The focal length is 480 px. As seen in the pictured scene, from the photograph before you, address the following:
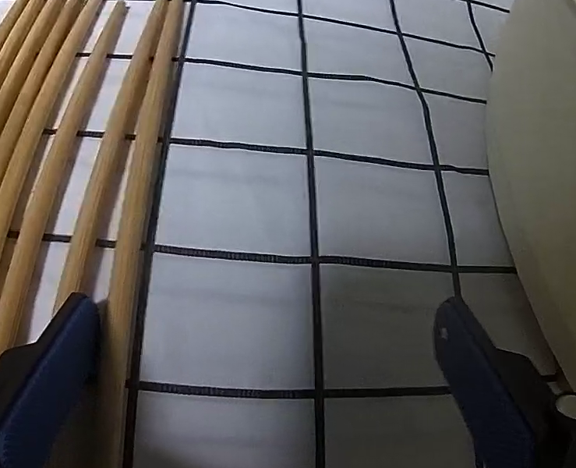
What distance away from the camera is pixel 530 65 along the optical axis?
0.123m

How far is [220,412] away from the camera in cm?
11.4

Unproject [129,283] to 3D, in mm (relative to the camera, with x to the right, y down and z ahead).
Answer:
(-42, 14, 124)

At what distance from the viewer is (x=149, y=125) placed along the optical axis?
0.486 feet

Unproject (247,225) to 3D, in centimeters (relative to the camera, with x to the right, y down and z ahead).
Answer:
(-1.2, -0.2, 14.1)

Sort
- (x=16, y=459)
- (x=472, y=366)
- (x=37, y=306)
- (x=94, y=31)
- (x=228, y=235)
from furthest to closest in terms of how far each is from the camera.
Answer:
(x=94, y=31), (x=228, y=235), (x=37, y=306), (x=472, y=366), (x=16, y=459)

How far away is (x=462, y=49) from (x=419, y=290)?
0.131 metres

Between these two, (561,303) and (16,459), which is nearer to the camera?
(16,459)

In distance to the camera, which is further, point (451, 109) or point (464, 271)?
point (451, 109)

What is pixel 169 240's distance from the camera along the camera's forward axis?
0.438 ft

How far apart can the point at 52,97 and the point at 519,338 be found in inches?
6.92

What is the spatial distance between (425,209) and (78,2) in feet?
0.539

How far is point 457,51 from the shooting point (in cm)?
20.6

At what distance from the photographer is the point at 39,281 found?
0.119 m

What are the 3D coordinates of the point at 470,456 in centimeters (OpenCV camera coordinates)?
(5.2, 6.4, 11.9)

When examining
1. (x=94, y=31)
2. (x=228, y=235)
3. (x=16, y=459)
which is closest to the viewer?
(x=16, y=459)

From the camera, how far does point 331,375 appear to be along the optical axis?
124 millimetres

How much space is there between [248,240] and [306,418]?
0.173ft

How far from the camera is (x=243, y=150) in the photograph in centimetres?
15.3

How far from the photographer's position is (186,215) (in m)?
0.138

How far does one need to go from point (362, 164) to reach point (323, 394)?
0.255 ft

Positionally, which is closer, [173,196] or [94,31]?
[173,196]

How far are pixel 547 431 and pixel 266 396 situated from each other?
0.231ft
